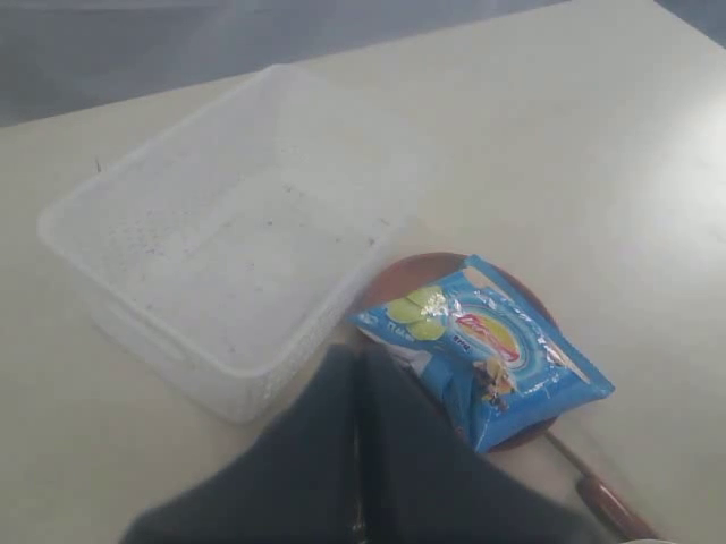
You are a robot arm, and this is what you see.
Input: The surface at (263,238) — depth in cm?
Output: About 42.7 cm.
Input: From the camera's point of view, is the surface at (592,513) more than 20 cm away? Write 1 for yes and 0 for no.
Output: 1
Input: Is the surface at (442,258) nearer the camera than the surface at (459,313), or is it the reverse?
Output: Should be the surface at (459,313).
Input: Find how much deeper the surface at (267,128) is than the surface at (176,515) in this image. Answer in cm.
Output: Just about 39.4 cm.
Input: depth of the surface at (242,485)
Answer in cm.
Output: The camera is 6.4 cm from the surface at (242,485).
